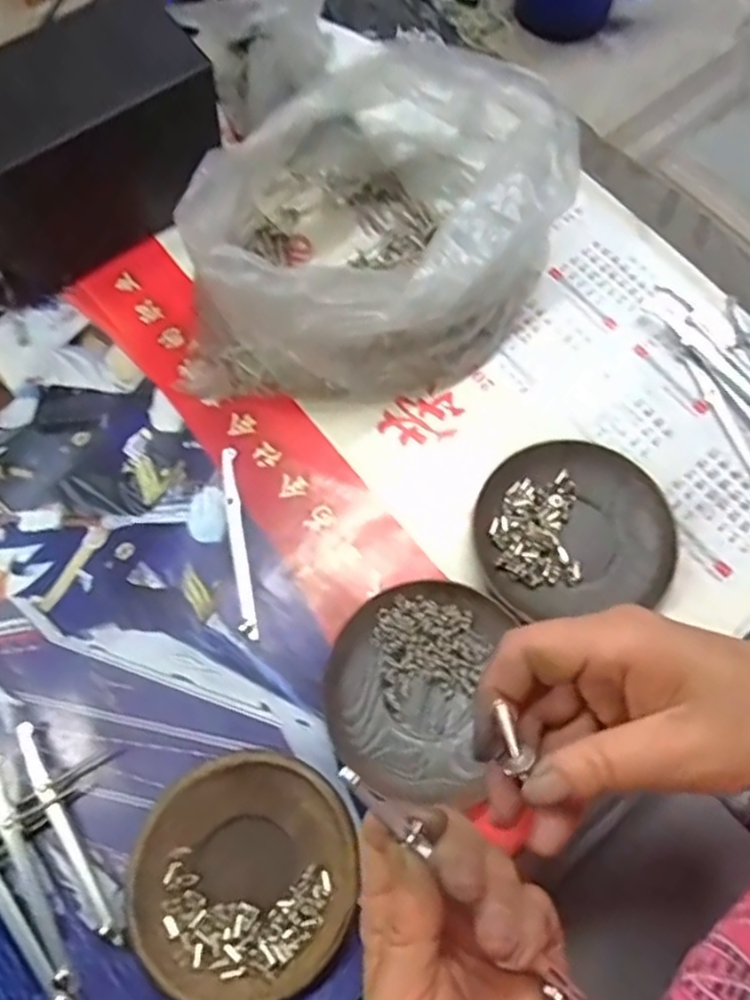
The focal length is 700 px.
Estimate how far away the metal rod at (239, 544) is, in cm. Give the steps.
Edge pixels: (226, 447), (249, 639)
Actual size ≈ 11.7 cm
Size in pixels = √((249 - 226)² + (639 - 447)²) = 193 px
Depth = focal length · actual size / size in pixels = 700 · 11.7 / 193 = 42.4 cm
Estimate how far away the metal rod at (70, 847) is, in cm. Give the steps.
Edge pixels: (18, 724), (113, 943)
Actual size ≈ 12.5 cm
Size in pixels = √((113 - 18)² + (943 - 724)²) = 239 px
Depth = focal length · actual size / size in pixels = 700 · 12.5 / 239 = 36.6 cm
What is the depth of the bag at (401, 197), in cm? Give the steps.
Edge pixels: (176, 209), (568, 209)
Actual size ≈ 24.6 cm
Size in pixels = 568 - 176 = 392 px
Depth = focal length · actual size / size in pixels = 700 · 24.6 / 392 = 43.9 cm
